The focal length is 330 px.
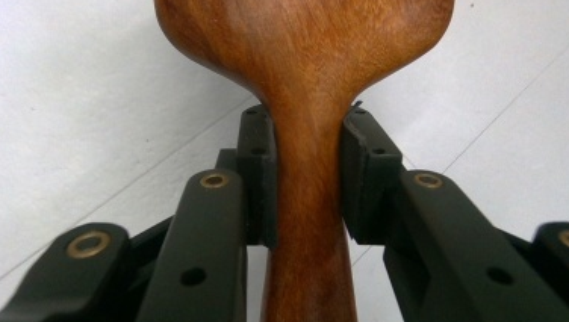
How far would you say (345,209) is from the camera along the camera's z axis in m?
0.090

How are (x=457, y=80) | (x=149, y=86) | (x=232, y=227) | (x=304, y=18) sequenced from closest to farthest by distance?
(x=232, y=227) < (x=304, y=18) < (x=149, y=86) < (x=457, y=80)

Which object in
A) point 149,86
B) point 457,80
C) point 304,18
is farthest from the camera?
point 457,80

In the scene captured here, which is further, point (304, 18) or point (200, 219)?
point (304, 18)

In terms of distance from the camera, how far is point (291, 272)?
8.4cm

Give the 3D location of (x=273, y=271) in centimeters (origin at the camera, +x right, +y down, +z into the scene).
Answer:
(-0.3, 2.9, 8.6)

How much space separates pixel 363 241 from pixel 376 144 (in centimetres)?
2.6

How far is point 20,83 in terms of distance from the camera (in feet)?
0.484

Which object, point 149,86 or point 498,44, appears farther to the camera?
point 498,44

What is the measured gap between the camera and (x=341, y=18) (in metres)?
0.086

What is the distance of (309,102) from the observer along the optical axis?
9.0cm

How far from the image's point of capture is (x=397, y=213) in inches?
3.10

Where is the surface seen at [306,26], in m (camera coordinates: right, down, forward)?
(0.006, -0.035, 0.086)

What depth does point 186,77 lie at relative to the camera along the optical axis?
16.1 centimetres

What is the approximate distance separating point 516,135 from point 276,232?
0.166 m

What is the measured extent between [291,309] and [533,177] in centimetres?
16.7

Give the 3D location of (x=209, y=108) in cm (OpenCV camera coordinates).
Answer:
(-3.6, -2.6, 15.9)

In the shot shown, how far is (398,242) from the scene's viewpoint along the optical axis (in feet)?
0.258

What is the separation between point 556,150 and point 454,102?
0.212ft

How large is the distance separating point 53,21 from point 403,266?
18.5cm

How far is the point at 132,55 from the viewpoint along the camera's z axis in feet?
0.522

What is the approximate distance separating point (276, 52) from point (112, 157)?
99mm

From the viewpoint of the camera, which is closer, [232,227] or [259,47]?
[232,227]
